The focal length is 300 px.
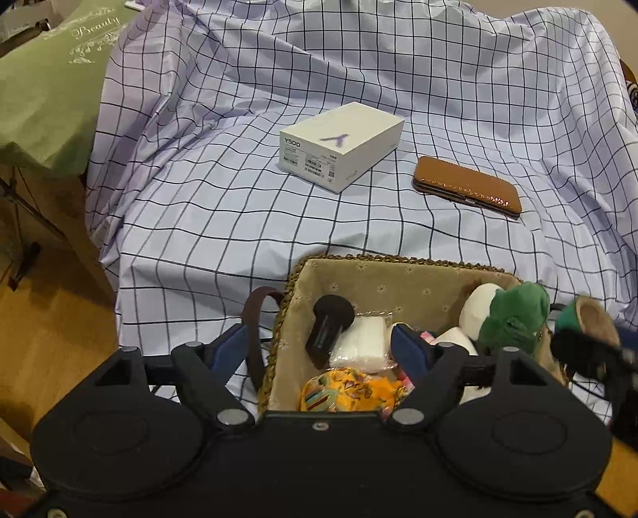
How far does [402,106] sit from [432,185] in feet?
0.888

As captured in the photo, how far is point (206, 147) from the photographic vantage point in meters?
0.396

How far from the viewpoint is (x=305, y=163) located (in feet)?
1.134

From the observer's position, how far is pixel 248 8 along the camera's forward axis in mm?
431

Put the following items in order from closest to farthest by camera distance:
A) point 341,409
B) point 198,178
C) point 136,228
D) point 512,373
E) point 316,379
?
point 512,373
point 341,409
point 316,379
point 136,228
point 198,178

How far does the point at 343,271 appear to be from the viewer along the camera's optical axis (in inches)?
11.02

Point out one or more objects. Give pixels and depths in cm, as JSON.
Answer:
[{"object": "white packet", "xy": [363, 343], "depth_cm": 26.4}, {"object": "black foam-tipped microphone", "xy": [329, 325], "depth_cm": 26.3}, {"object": "lined wicker basket", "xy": [399, 275], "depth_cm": 27.9}, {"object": "orange patterned pouch", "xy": [351, 393], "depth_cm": 19.0}, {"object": "white box", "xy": [340, 145], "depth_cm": 32.2}, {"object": "brown case", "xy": [468, 185], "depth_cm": 34.7}]

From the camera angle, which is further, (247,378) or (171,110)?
(171,110)

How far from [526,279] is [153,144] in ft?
1.693

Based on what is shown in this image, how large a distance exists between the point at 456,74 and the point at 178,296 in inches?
23.98

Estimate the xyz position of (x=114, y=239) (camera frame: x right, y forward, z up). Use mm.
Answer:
(-278, 329, 27)

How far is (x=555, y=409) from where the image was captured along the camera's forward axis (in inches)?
1.89

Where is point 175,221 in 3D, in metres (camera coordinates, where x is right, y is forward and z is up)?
(-0.167, 0.310, 0.044)

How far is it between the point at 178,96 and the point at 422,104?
46.2 cm

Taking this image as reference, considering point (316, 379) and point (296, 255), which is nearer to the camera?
point (316, 379)

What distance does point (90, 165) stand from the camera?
28.3cm

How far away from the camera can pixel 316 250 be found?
0.283 metres

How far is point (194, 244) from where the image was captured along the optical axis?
0.294 meters
